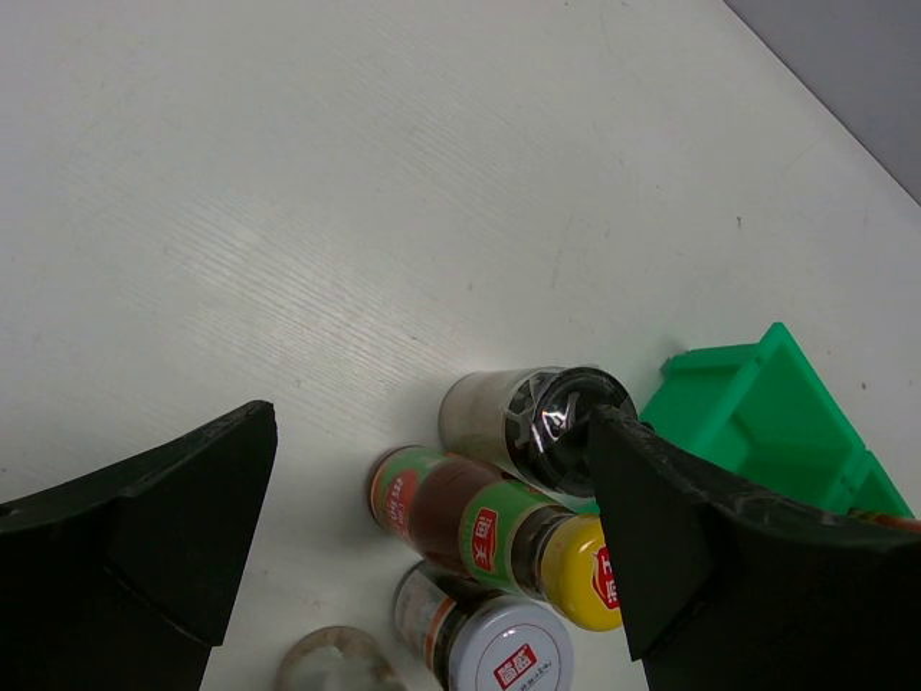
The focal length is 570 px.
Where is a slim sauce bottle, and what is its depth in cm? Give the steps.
Location: (462, 511)
Endpoints: (480, 581), (523, 482)
Size in the image = sqrt((523 - 480)^2 + (581 - 482)^2) = 108 px
Actual size: about 4.0 cm
Distance = focal length * actual size / size in the image = 570 * 4.0 / 108 = 21.1 cm
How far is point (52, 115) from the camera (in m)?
0.284
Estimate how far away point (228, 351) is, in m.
0.308
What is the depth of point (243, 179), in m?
0.318
